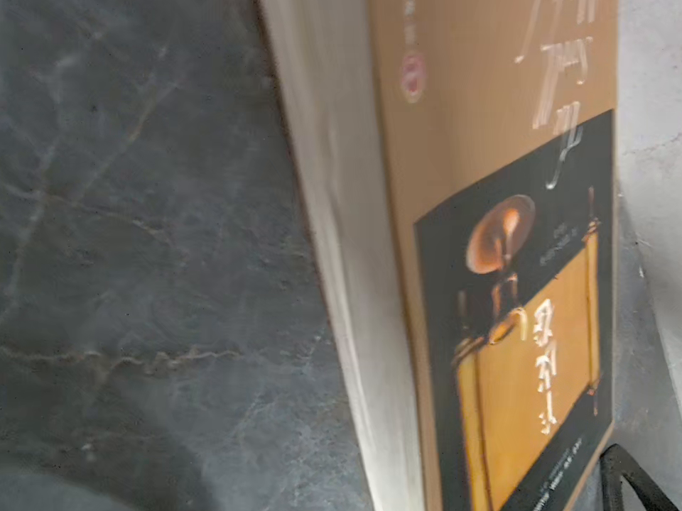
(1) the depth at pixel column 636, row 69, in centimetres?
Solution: 22.0 cm
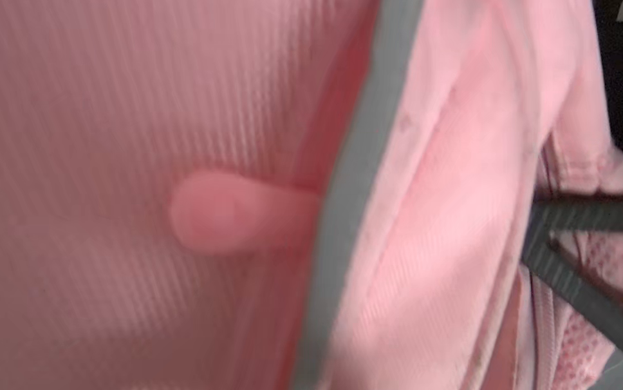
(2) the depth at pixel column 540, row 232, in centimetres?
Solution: 16.3 cm
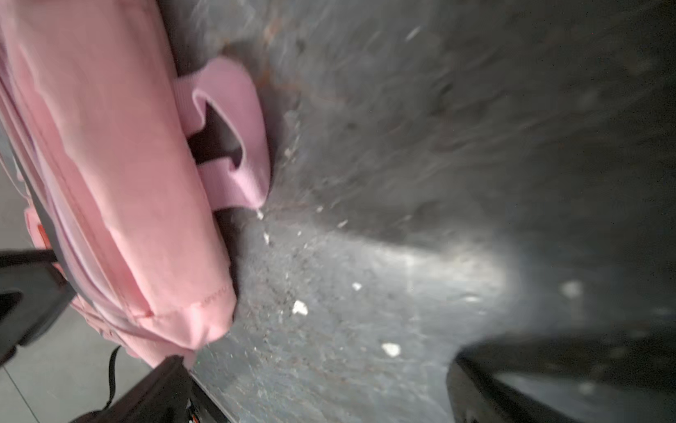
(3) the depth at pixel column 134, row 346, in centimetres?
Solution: 15.6 cm
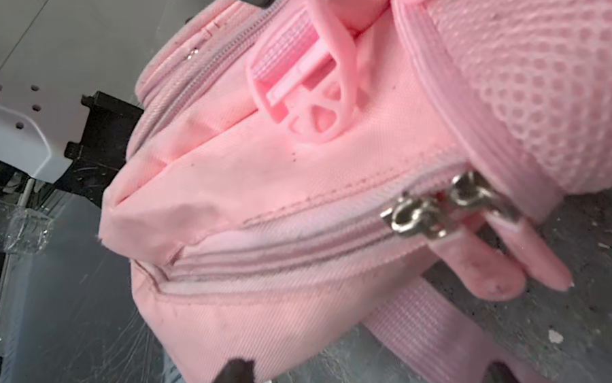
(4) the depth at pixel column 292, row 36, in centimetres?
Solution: 12.2 cm
